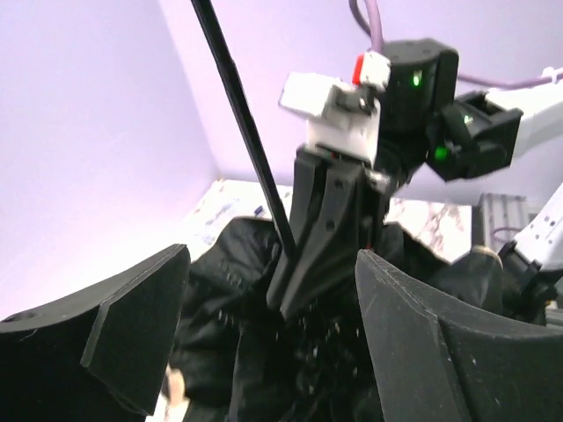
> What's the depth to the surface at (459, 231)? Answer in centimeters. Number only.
77.0
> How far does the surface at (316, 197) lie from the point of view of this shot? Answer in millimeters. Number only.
263
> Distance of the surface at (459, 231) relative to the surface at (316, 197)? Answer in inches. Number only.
24.8
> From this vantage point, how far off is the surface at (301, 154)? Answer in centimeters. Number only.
26.5
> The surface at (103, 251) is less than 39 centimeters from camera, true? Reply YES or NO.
NO.
